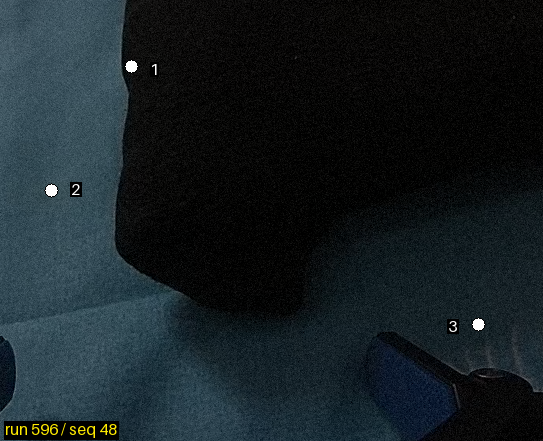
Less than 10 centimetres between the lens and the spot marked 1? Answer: no
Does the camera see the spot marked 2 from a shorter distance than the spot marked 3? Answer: no
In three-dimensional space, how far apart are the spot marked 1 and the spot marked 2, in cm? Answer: about 6.2 centimetres
